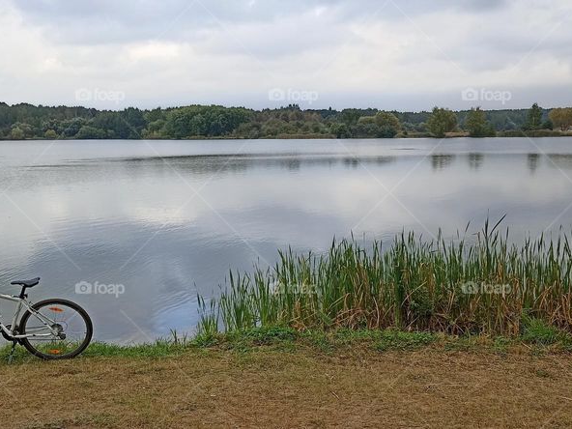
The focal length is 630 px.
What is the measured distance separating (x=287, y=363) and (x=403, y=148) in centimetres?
5867

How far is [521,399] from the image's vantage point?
4.65 meters

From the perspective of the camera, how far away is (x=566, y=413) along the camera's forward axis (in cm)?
438

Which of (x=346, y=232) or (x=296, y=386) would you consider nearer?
(x=296, y=386)

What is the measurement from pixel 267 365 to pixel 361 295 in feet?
7.13

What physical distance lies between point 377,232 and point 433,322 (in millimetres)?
8094

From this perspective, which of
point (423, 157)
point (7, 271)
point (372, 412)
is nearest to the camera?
point (372, 412)

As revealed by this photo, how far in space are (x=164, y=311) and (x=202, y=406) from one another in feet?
16.2

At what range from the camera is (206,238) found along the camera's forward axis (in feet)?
49.9

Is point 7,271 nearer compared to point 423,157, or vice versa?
point 7,271

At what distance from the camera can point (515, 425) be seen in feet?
13.7

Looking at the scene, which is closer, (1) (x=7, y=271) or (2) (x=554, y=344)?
(2) (x=554, y=344)

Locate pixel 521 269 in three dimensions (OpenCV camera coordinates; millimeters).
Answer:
(2822, 655, 7643)

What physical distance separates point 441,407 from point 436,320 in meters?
2.70

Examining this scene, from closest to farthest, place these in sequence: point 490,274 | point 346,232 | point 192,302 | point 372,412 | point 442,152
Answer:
point 372,412, point 490,274, point 192,302, point 346,232, point 442,152

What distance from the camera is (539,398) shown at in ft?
15.3

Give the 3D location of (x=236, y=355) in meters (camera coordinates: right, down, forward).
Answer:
(-0.46, 1.29, 5.80)

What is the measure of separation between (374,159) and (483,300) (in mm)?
37662

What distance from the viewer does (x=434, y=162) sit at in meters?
40.0

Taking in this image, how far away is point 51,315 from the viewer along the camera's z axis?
602 centimetres

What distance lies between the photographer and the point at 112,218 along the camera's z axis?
18.2 meters

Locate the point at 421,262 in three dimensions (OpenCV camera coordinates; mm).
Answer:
(1618, 570, 7574)

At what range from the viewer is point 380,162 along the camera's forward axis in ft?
135
